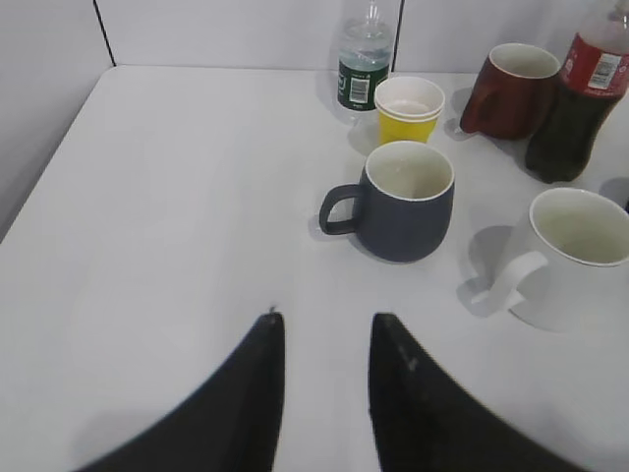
the surface at column 617, row 125 z-depth: 23.8 inches
camera range to the surface at column 527, row 156: 20.9 inches
depth at the surface at column 580, row 129: 18.7 inches
the surface at column 102, row 383 z-depth: 14.1 inches
camera depth of the surface at column 608, row 145: 22.6 inches
the surface at column 300, row 63 distance from viewpoint: 26.4 inches
depth reading for the surface at column 210, row 75: 25.9 inches
